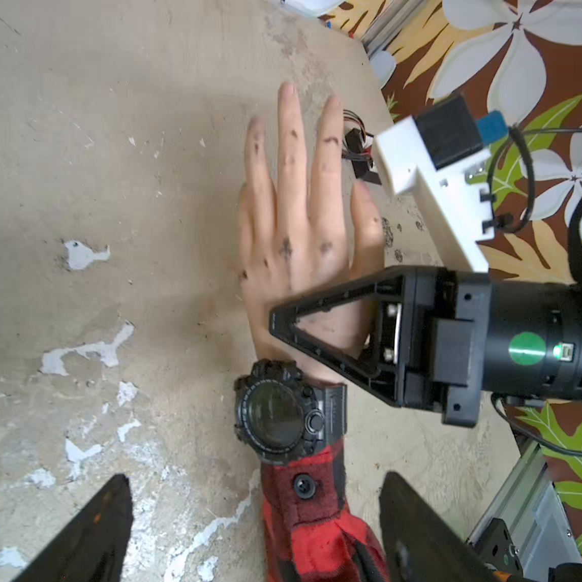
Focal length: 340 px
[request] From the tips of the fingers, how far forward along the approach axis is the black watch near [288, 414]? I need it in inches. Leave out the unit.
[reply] 3.5
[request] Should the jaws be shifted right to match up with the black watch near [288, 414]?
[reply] Yep.
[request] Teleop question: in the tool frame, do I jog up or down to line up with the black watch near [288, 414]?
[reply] down
